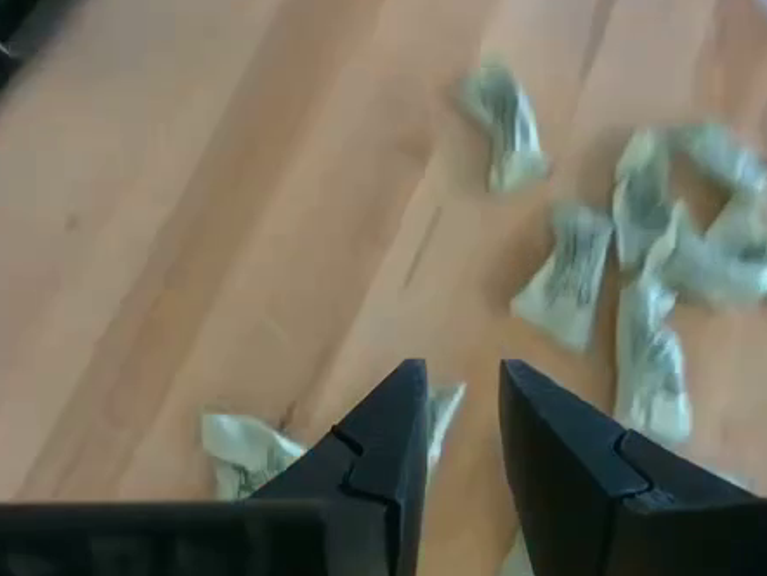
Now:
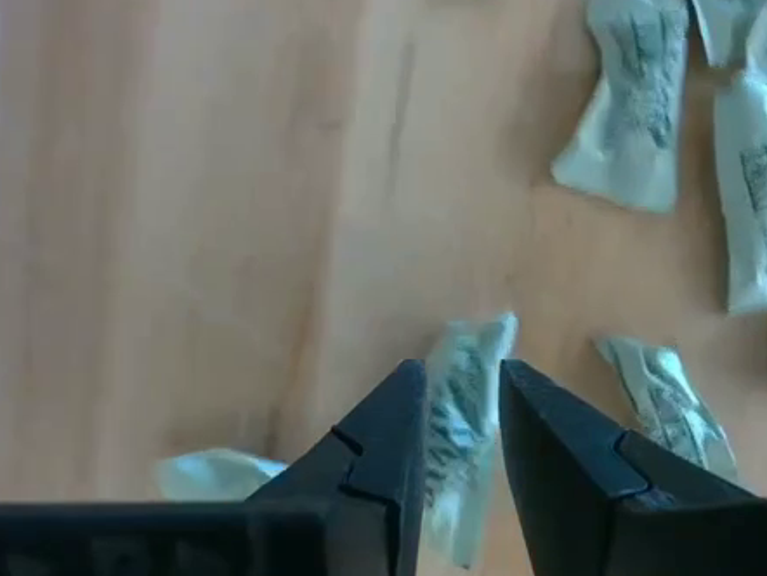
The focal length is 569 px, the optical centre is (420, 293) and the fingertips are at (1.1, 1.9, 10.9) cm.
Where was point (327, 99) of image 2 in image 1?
[381, 225]
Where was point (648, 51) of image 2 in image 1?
[580, 248]
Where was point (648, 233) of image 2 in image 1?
[567, 362]
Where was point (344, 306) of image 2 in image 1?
[355, 353]
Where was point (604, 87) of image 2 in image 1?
[551, 261]
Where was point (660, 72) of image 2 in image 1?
[586, 262]
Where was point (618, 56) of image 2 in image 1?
[564, 245]
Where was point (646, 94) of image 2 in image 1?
[576, 273]
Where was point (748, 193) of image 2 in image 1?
[632, 349]
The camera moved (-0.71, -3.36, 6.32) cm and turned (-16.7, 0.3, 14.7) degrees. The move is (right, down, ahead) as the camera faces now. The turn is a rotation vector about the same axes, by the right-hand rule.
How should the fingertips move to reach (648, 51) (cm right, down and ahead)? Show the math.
In image 1: (580, 248)
Lens distortion: small
Corrected for the turn = (580, 248) rotated by (16.7, -0.3, -14.7) degrees = (549, 31)
Parallax in x = 549 - 648 = -99 px
Pixels from centre = 549 - 420 = 129 px
Depth = (focal length · move right - pixels from centre · move ahead) / parallax = (569 · (-0.71) - 129 · 6.32) / (-99) = (-403.99 - 815.28) / (-99) = -1219.27 / (-99) = 12.3 cm
Right of the camera = (x - centre x) · depth / focal length = (648 - 420) · 12.3 / 569 = 4.9 cm
Down from the camera = (y - centre y) · depth / focal length = (51 - 293) · 12.3 / 569 = -5.2 cm
Offset = (right, down, depth) - fingertips = (4.9, -5.2, 12.3) - (1.1, 1.9, 10.9) = (3.8, -7.1, 1.4) cm
Is that point where the fingertips would close? no
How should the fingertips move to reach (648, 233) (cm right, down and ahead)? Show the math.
In image 1: (567, 362)
Lens distortion: small
Corrected for the turn = (567, 362) rotated by (16.7, -0.3, -14.7) degrees = (558, 157)
Parallax in x = 558 - 648 = -90 px
Pixels from centre = 558 - 420 = 138 px
Depth = (focal length · move right - pixels from centre · move ahead) / parallax = (569 · (-0.71) - 138 · 6.32) / (-90) = (-403.99 - 872.16) / (-90) = -1276.15 / (-90) = 14.2 cm
Right of the camera = (x - centre x) · depth / focal length = (648 - 420) · 14.2 / 569 = 5.7 cm
Down from the camera = (y - centre y) · depth / focal length = (233 - 293) · 14.2 / 569 = -1.5 cm
Offset = (right, down, depth) - fingertips = (5.7, -1.5, 14.2) - (1.1, 1.9, 10.9) = (4.6, -3.4, 3.3) cm
Is that point where the fingertips would close? no
